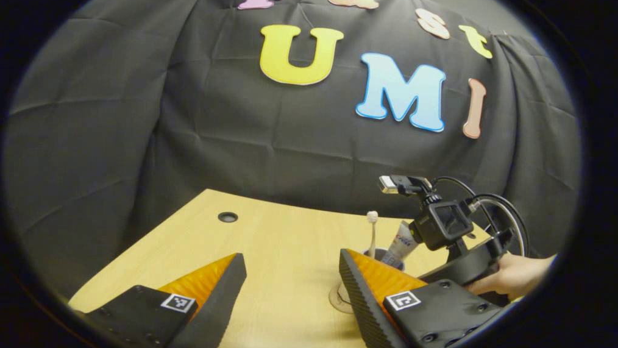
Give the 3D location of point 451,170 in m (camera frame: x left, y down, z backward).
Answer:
(-0.619, -0.006, -0.680)

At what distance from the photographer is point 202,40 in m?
0.549

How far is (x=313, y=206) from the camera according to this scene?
752mm

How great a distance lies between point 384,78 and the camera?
0.623 m

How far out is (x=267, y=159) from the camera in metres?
0.706

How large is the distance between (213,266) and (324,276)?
30.1 cm

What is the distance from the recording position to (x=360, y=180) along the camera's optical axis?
0.724m

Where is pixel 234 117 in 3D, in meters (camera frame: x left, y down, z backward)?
(0.275, -0.241, -0.662)

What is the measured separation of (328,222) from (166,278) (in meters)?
0.465

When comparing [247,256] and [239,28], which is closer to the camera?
[247,256]

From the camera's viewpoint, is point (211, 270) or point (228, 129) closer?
point (211, 270)

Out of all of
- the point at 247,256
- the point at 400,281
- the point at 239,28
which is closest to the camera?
the point at 400,281

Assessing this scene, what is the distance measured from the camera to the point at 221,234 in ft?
1.329

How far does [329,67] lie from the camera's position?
0.633m

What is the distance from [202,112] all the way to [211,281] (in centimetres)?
74.7

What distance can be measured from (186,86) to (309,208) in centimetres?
76.1

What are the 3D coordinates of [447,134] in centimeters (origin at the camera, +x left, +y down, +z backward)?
(-57.4, -17.4, -64.0)

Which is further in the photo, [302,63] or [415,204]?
[415,204]

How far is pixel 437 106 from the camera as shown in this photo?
61.1 centimetres

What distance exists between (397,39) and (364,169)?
2.130 ft

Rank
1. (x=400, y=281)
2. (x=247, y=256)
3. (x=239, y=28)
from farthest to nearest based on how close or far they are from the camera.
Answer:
(x=239, y=28), (x=247, y=256), (x=400, y=281)

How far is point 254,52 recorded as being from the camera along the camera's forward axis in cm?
59.9

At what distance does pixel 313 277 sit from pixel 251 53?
2.755 feet
